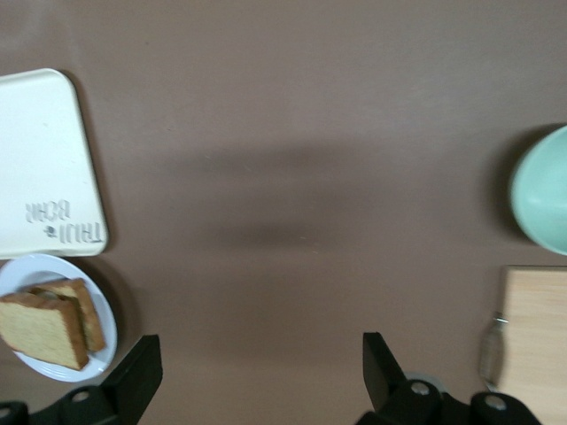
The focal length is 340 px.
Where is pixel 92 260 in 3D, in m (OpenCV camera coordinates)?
(-0.297, 0.072, 0.525)

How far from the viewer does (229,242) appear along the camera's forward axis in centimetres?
46.8

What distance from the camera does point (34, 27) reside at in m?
0.456

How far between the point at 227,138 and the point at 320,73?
13.8 centimetres

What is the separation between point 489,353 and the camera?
16.75 inches

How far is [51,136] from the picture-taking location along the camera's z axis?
0.486 m

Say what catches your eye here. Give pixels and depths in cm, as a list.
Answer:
- plate [108, 335]: 50.7 cm

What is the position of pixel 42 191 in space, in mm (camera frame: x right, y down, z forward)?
(-367, -34, 512)

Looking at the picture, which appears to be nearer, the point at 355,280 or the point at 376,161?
the point at 376,161

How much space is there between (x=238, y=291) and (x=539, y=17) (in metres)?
0.465

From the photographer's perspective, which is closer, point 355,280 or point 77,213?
point 355,280

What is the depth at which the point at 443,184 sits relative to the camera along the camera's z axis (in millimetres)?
395

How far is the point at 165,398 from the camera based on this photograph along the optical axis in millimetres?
558

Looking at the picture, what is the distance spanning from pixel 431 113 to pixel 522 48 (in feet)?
0.341

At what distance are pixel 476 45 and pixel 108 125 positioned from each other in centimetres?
45.9

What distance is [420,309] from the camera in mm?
434

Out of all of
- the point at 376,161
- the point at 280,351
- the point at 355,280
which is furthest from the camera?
the point at 280,351

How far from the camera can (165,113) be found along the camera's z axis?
445mm
